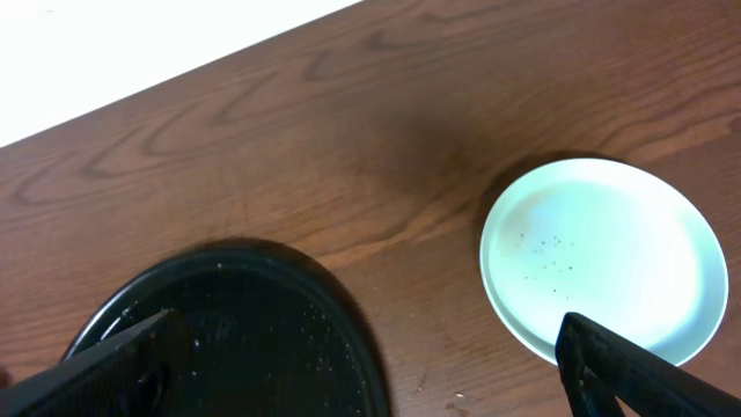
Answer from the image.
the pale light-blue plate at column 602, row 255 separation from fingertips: 13 in
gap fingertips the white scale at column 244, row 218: Not in frame
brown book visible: No
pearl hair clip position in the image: Not in view
